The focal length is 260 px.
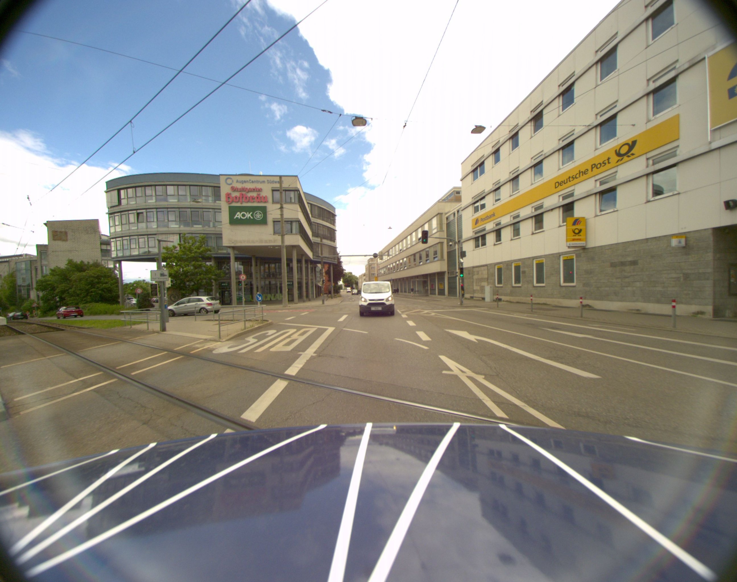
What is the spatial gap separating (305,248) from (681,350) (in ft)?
108

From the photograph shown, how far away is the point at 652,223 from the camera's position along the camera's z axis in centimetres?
1149

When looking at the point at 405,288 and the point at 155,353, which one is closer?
the point at 155,353

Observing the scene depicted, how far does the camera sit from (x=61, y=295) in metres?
43.1

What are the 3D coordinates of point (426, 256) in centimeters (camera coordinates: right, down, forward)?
(911, -596, 4162)

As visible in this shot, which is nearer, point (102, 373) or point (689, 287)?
point (102, 373)

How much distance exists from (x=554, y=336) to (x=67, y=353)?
51.3 ft

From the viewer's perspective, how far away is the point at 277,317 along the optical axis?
56.0 feet

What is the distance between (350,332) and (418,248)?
37226 millimetres

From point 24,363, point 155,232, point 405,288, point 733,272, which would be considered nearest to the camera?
point 24,363

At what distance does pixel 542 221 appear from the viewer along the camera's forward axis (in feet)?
61.6

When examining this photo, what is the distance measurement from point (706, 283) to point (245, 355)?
16.6 m

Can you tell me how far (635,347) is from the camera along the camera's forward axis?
6.74 m

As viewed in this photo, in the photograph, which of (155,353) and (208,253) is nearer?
(155,353)

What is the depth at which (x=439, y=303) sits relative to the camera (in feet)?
86.2

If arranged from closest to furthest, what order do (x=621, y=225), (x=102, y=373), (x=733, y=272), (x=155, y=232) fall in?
(x=102, y=373) < (x=733, y=272) < (x=621, y=225) < (x=155, y=232)

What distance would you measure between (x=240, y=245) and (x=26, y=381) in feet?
82.0

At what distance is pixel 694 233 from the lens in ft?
33.2

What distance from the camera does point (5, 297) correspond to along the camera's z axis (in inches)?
2611

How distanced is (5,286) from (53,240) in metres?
51.3

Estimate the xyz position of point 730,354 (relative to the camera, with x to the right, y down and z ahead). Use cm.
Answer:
(811, 137, 582)

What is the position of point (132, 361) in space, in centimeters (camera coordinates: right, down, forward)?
(-641, 181, 699)

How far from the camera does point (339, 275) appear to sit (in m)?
60.2
